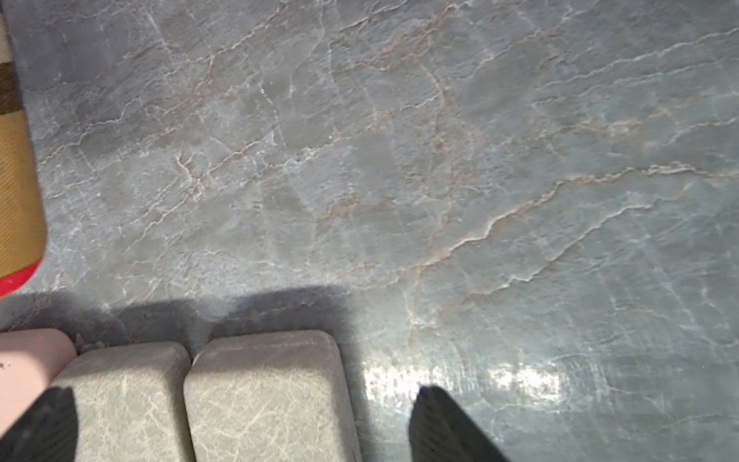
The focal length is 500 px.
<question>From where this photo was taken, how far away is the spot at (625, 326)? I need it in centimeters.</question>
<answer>23.0</answer>
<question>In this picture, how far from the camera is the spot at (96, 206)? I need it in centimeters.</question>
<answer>23.3</answer>
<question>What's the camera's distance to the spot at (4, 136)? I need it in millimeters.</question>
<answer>138</answer>
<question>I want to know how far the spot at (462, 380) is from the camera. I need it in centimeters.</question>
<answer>23.9</answer>
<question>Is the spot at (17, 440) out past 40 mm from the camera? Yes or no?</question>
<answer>yes</answer>
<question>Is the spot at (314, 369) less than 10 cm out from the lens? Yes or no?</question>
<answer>no</answer>
